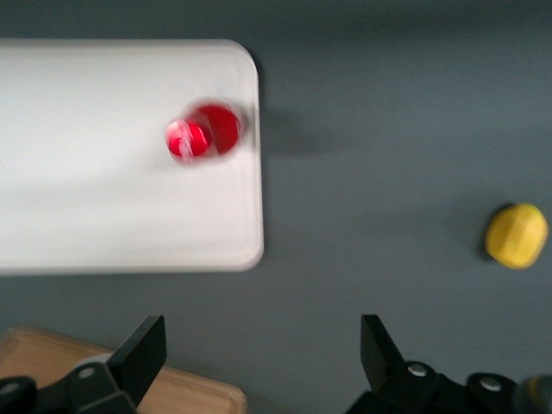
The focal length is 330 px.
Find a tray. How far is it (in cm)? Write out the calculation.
Location: (103, 172)
Edge pixels: (131, 40), (131, 272)
Apparent span = 272 - 40 = 232 px
Physical span ≈ 27.8 cm
Distance from the camera = focal length × physical span / apparent span = 330 × 27.8 / 232 = 39.5 cm
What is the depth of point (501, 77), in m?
0.38
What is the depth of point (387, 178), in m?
0.41
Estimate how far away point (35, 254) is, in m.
0.42
